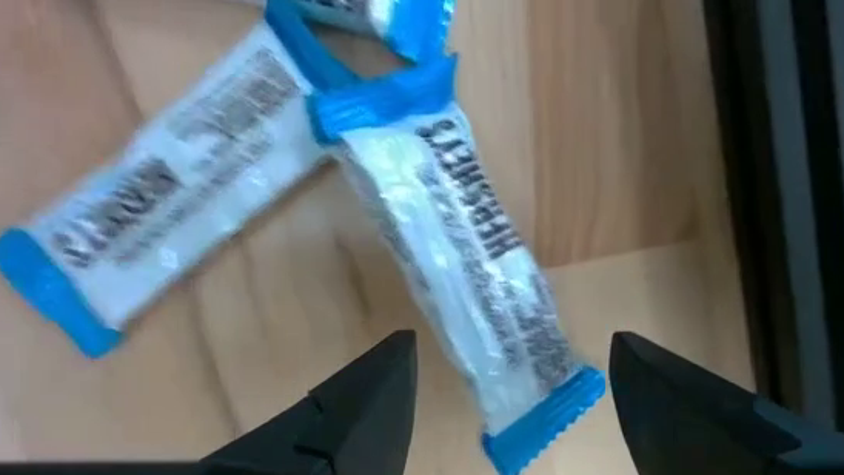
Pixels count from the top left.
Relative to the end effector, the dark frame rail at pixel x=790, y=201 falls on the right.
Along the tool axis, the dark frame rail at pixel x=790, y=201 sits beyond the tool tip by 1.4 centimetres.
